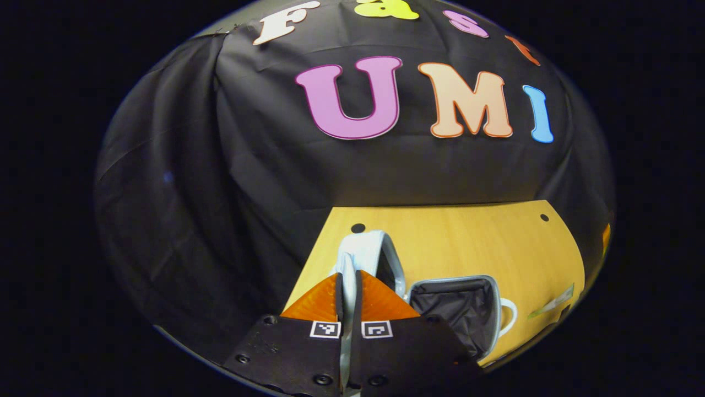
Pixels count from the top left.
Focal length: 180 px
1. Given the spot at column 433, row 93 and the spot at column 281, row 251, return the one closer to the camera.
the spot at column 433, row 93
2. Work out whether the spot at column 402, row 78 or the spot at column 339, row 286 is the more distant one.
the spot at column 402, row 78
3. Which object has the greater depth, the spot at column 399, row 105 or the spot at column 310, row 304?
the spot at column 399, row 105
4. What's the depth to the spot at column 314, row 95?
38.3 cm
